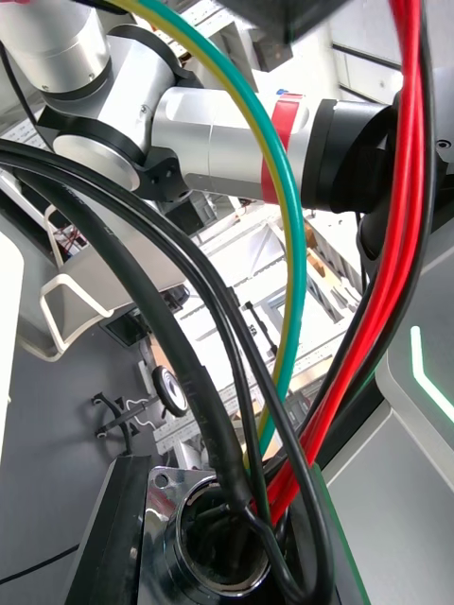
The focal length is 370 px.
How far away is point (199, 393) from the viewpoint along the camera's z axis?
78mm

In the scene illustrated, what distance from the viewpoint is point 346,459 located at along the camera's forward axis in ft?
0.560

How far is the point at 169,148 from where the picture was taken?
1.171ft

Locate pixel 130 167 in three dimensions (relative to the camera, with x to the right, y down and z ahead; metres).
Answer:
(-0.088, -0.127, 0.351)

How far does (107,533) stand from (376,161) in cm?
30.8

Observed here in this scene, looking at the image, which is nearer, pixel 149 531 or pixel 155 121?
pixel 149 531

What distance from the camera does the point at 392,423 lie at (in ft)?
0.538

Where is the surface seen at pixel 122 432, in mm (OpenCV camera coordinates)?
(-686, 893, 2505)

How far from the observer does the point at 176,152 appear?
0.357m

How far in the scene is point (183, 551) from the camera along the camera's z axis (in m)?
0.076

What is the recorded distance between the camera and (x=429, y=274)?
16.1cm

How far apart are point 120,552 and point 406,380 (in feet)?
0.429

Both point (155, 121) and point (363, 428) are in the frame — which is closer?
point (363, 428)

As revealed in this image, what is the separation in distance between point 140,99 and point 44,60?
85 mm

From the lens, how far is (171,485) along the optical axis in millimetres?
92

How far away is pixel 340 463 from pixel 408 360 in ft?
0.191

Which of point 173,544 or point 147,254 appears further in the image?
point 147,254
